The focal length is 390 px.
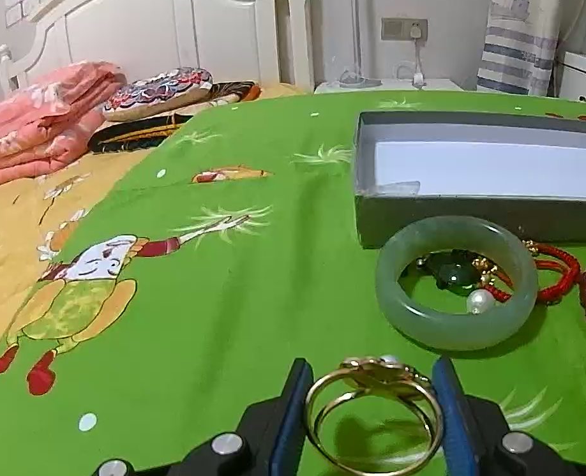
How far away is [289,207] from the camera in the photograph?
0.904 feet

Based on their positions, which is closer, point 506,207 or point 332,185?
point 506,207

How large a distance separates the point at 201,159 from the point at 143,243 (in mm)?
147

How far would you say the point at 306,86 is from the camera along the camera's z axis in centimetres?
143.9

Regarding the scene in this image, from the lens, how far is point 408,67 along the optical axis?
4.532 ft

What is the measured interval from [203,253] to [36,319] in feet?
0.413

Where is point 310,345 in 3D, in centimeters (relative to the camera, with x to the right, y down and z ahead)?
(0.7, 4.8, 17.2)

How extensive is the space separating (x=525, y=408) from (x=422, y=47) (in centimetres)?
150.0

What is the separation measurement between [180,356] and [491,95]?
555 mm

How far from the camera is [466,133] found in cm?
33.5

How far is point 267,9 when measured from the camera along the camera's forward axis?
1296mm

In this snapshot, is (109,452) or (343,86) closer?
(109,452)

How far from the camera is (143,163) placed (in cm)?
41.3

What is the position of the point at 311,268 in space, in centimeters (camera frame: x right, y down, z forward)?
(1.0, 1.7, 21.6)

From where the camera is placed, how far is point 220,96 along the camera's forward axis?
4.070 ft

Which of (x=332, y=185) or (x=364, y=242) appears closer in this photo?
(x=364, y=242)

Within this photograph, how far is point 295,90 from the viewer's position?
53.70 inches

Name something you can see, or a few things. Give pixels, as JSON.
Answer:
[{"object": "gold ring", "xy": [375, 417]}]
